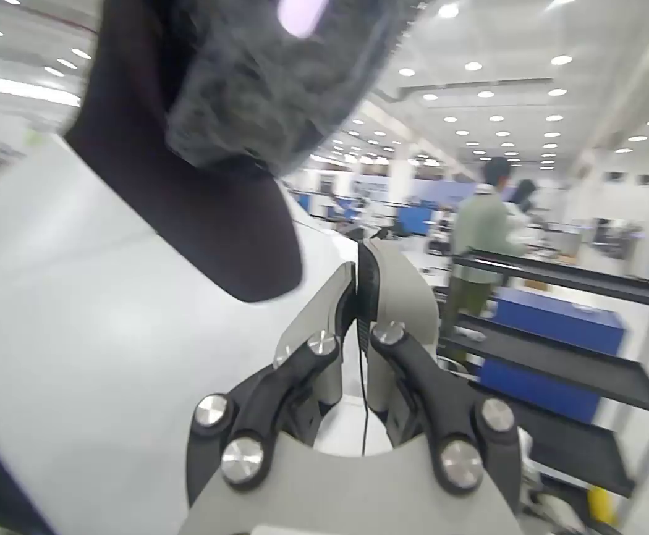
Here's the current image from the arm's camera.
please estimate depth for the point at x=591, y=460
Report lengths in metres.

It's 1.069 metres away.

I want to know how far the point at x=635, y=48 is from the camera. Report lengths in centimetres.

The depth is 304.9 centimetres.

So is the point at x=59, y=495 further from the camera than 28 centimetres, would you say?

No

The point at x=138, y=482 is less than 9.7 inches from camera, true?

Yes

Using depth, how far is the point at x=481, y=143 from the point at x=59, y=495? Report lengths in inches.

It comes to 284.3 inches.

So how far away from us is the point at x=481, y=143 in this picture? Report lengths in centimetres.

585.6 centimetres from the camera.

